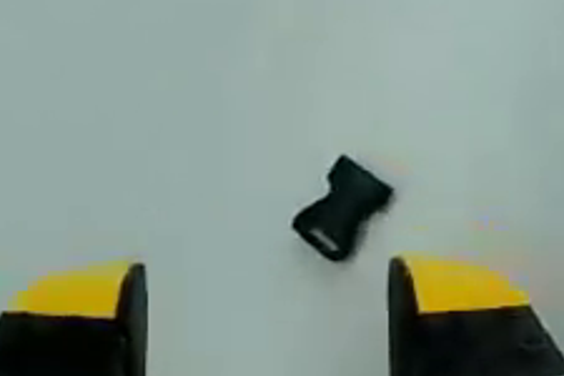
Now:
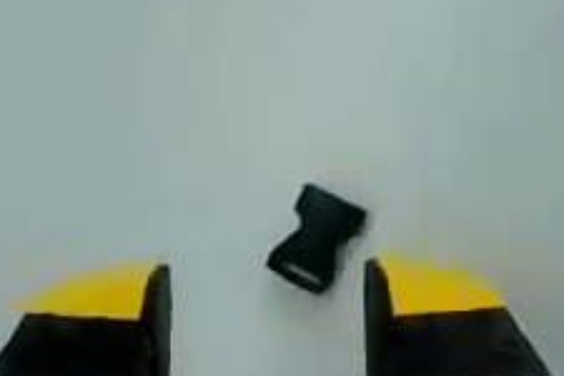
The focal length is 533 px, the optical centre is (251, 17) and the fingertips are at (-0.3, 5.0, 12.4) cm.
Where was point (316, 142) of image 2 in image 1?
[359, 119]
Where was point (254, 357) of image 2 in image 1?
[266, 317]
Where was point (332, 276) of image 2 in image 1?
[352, 245]
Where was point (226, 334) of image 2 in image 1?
[244, 291]
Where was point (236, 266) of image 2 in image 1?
[265, 227]
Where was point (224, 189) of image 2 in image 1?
[266, 153]
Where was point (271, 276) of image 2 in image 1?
[296, 239]
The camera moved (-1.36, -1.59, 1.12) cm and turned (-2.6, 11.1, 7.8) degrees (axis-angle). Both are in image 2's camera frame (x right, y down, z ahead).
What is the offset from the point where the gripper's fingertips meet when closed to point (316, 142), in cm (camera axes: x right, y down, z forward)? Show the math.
In image 1: (359, 119)
Lens distortion: small
Corrected for the turn = (359, 119) rotated by (2.6, -11.1, -7.8) degrees = (265, 84)
Parallax in y = 84 - 142 = -58 px
Pixels from centre = 84 - 17 = 67 px
Depth = (focal length * move down - pixels from centre * move ahead) / parallax = (533 * (-1.59) - 67 * 1.12) / (-58) = (-847.47 - 75.04) / (-58) = -922.51 / (-58) = 15.9 cm
Right of the camera = (x - centre x) * depth / focal length = (316 - 251) * 15.9 / 533 = 1.9 cm
Down from the camera = (y - centre y) * depth / focal length = (142 - 17) * 15.9 / 533 = 3.7 cm
From the fingertips = (right, down, depth) - fingertips = (1.9, 3.7, 15.9) - (-0.3, 5.0, 12.4) = (2.2, -1.3, 3.5) cm
Would closing now pinch that exact spot? no
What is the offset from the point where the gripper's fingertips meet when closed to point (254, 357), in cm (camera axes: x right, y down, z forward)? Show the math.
In image 1: (266, 317)
Lens distortion: too large to triangulate
Estimated depth ~ 14.2 cm
Right of the camera ~ 0.1 cm
Down from the camera ~ 10.6 cm
From the fingertips = (right, down, depth) - fingertips = (0.1, 10.6, 14.2) - (-0.3, 5.0, 12.4) = (0.4, 5.6, 1.8) cm
Would closing now pinch that exact spot? no
